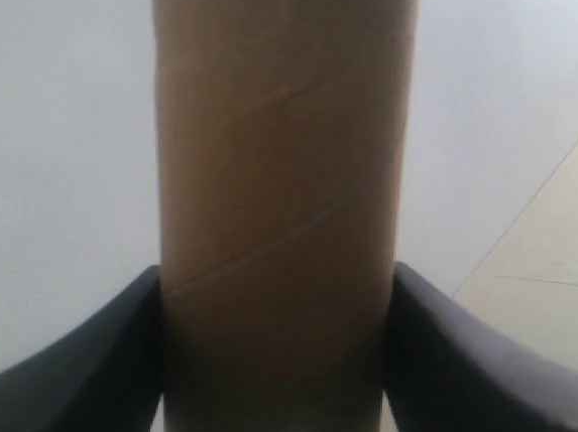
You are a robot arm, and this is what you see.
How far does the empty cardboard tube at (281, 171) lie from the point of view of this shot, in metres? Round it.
I'd estimate 0.09 m.
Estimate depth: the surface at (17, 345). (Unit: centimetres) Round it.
The camera is 43 cm from the surface at (17, 345).
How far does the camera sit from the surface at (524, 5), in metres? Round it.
Roughly 1.10 m.
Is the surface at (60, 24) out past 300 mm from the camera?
yes
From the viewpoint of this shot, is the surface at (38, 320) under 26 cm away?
no
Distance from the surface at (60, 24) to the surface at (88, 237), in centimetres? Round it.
The distance is about 19 cm.
